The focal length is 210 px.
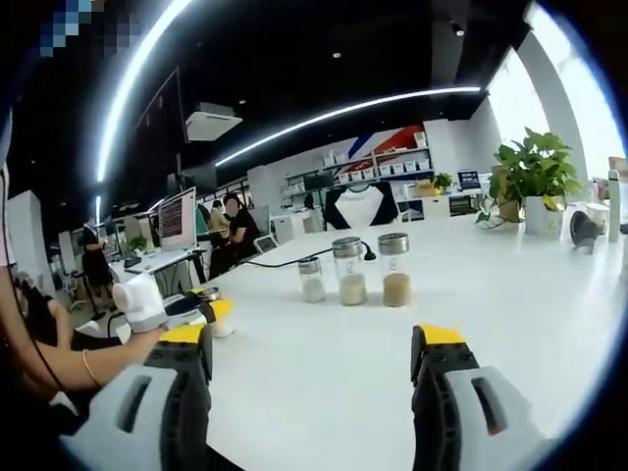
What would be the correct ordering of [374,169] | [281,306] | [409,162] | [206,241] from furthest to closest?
[374,169] > [409,162] > [206,241] > [281,306]

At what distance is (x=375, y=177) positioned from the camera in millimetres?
4774

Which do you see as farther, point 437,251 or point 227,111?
point 227,111

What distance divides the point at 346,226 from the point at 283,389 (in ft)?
3.779

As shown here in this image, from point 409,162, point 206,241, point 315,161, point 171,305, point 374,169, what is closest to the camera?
point 171,305

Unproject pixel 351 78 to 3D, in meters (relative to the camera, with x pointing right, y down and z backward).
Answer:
(0.637, -2.460, -2.544)

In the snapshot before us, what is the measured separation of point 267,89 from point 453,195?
122.61 inches

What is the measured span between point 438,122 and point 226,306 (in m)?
5.477

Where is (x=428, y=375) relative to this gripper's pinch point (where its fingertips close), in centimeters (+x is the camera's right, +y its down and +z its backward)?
(3.7, 0.3, 6.7)

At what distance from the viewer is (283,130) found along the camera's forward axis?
3951 mm

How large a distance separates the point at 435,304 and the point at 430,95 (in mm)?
4654

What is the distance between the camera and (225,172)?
17.699ft

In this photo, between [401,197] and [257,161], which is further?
[257,161]

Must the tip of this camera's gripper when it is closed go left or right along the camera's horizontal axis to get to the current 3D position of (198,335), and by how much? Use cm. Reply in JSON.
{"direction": "left", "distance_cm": 7.4}

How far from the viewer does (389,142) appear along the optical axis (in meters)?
4.582

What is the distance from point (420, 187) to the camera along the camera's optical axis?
2592 millimetres

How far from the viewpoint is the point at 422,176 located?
4184mm

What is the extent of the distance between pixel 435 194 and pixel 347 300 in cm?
272.4

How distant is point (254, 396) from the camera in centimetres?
18.4

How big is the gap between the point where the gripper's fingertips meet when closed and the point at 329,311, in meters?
0.259

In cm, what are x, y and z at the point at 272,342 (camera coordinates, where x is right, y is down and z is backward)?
(-6.3, 17.5, -29.7)

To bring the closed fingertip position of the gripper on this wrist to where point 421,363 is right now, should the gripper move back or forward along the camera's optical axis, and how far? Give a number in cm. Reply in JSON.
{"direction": "back", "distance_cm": 5.4}

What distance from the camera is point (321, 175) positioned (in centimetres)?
391.3

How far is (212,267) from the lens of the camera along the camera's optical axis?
210.2 cm

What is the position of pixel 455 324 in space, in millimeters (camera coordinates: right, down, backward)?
(212, 132, -228)

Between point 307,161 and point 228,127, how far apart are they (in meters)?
2.860

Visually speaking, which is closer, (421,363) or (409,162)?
(421,363)
